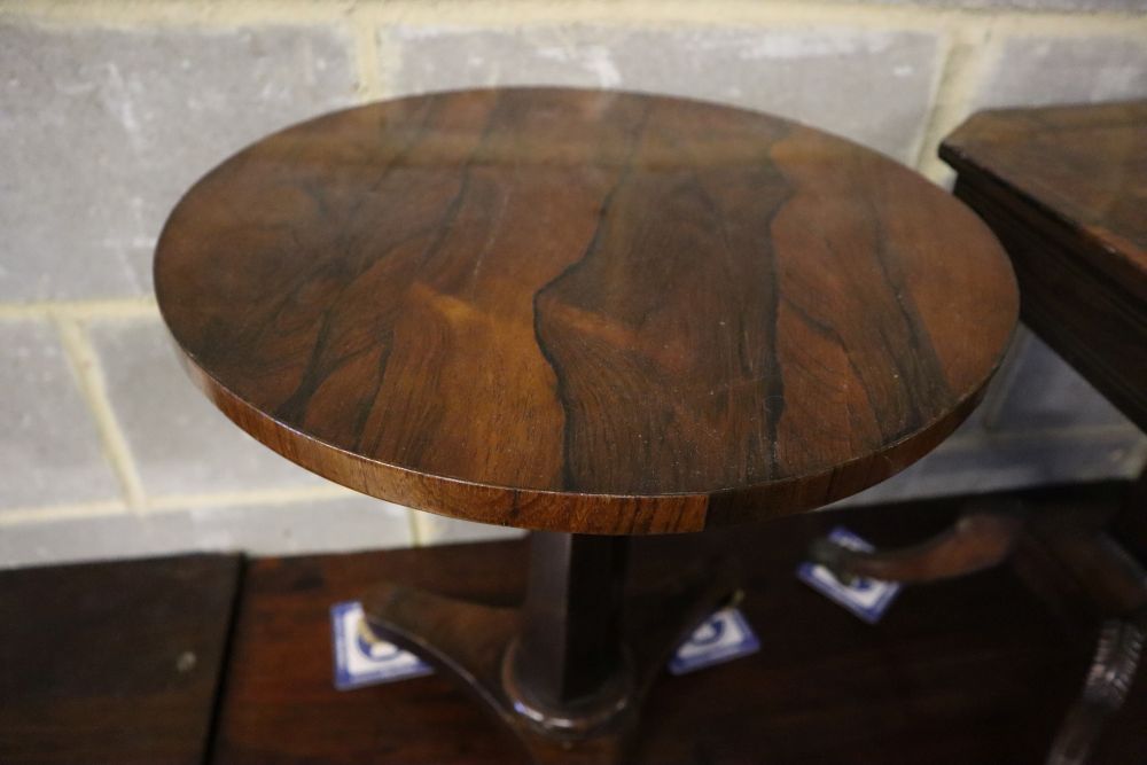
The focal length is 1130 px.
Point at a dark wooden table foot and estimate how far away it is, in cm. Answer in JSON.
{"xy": [937, 552], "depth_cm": 97.8}
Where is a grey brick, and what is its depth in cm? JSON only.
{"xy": [699, 70], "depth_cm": 86.3}
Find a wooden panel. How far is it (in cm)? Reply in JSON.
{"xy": [582, 310], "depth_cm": 60.2}
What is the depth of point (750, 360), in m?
0.576
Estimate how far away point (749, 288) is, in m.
0.625
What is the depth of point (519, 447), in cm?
53.1
